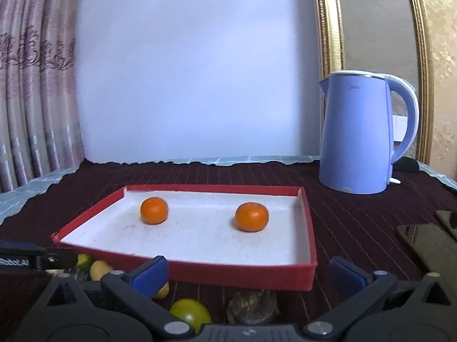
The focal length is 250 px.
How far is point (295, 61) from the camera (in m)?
0.78
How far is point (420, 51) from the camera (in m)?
0.56
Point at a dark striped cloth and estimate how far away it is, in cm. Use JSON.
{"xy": [355, 227], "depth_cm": 31.4}
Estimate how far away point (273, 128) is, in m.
0.89
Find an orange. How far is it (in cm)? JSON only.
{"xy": [251, 217], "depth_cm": 30.4}
